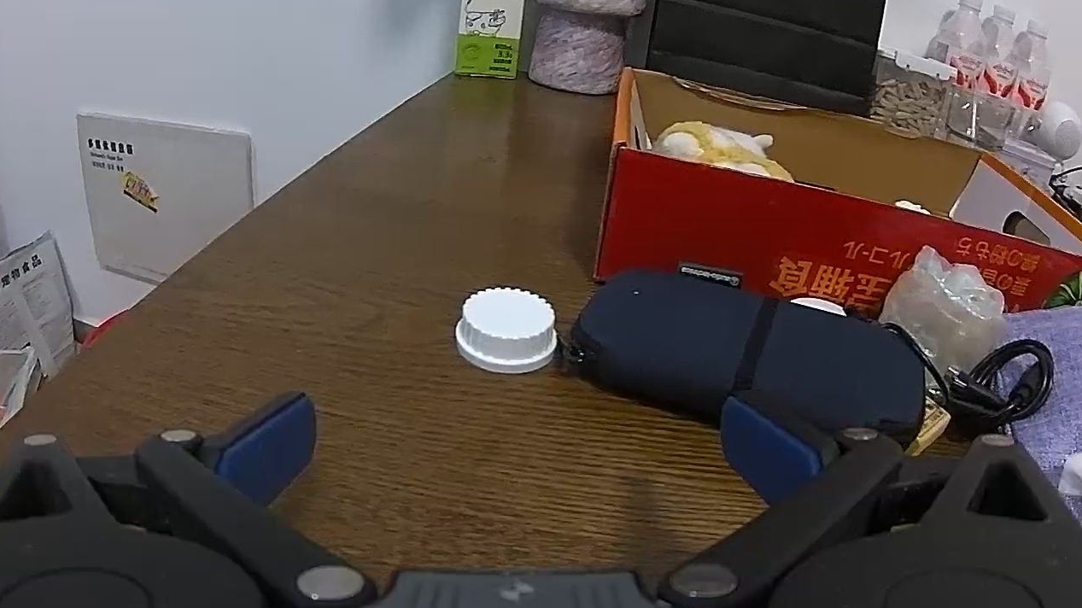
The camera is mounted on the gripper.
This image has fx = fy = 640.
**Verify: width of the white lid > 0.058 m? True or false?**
False

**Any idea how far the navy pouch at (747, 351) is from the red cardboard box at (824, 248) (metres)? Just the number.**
0.099

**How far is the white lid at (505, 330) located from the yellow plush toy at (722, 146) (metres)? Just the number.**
0.207

